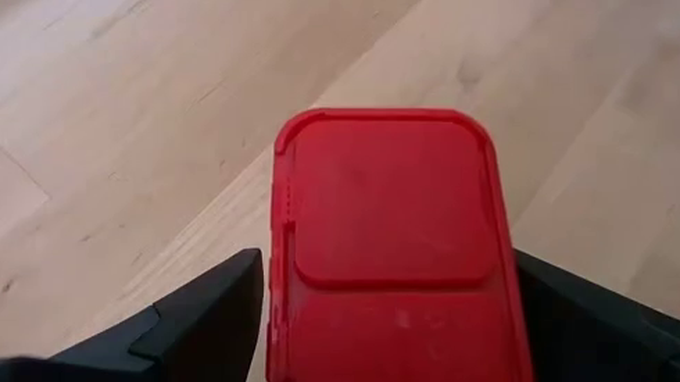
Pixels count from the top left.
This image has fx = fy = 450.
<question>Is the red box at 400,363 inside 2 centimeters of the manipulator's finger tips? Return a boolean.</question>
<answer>False</answer>
